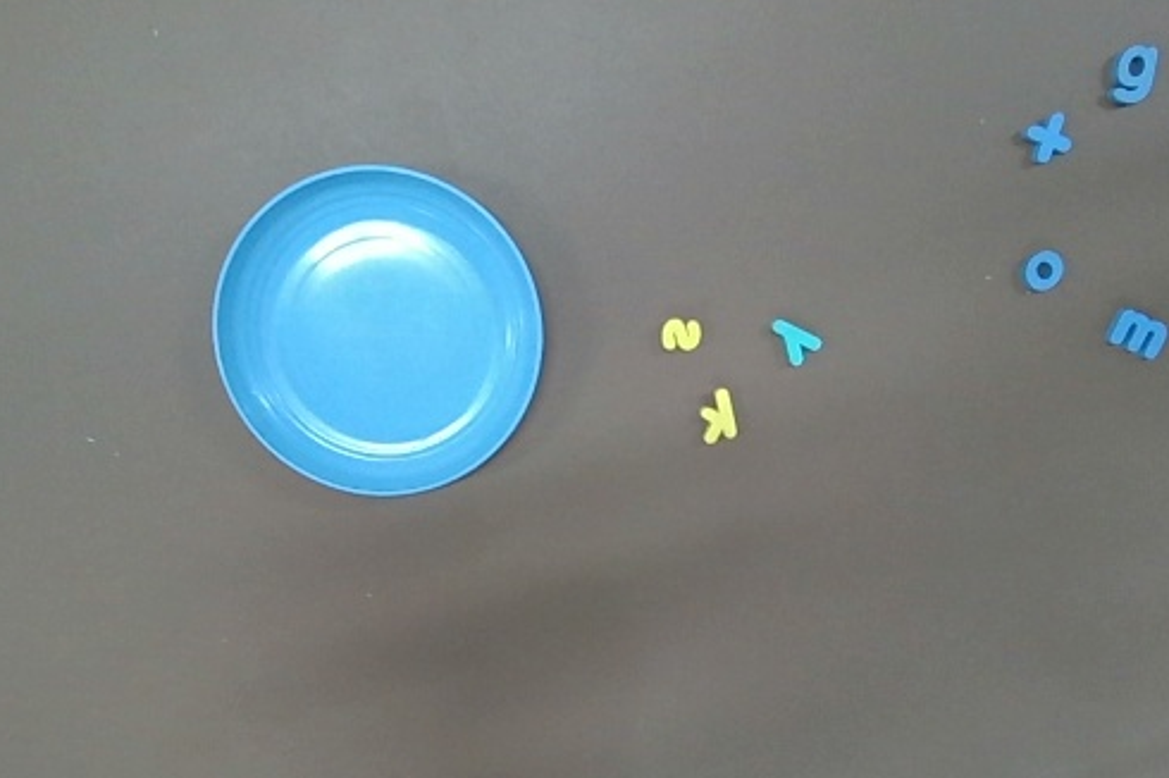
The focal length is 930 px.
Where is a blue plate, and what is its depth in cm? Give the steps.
Pixel: (378, 299)
Edges: (215, 331), (542, 331)
Size in pixels = 542 - 215 = 327 px
Real size: about 19.7 cm
Depth = focal length * real size / size in pixels = 930 * 19.7 / 327 = 56.0 cm
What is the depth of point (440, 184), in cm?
53.8
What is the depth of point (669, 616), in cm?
64.5
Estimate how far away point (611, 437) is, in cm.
61.0
